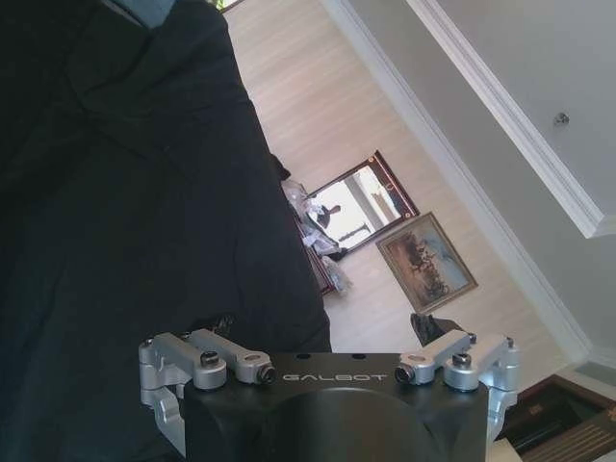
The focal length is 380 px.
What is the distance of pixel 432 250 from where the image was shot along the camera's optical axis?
357.8cm

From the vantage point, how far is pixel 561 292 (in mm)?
3238

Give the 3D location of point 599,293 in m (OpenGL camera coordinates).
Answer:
(2.165, -0.438, -2.727)

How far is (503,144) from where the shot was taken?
9.184 ft

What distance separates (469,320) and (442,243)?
0.75 metres

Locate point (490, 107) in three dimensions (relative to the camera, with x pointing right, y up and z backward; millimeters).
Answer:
(1344, 906, -2686)

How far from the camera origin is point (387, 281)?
3614mm

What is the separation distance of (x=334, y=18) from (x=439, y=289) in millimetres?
3076

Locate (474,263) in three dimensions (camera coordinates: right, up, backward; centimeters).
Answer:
(161.0, -28.1, -351.8)

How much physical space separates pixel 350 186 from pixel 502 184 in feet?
4.42

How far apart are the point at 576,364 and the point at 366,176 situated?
8.135 ft

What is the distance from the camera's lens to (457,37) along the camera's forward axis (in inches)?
107.78

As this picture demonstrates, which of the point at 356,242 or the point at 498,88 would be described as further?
the point at 356,242

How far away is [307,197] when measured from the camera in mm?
3567

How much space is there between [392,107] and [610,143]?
211.4cm

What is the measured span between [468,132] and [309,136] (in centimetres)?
154.2

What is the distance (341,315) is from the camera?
363.4 cm

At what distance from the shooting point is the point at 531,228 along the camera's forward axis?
10.201 ft

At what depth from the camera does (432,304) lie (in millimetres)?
3510

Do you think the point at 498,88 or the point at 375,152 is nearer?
the point at 498,88

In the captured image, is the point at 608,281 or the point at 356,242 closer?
the point at 608,281
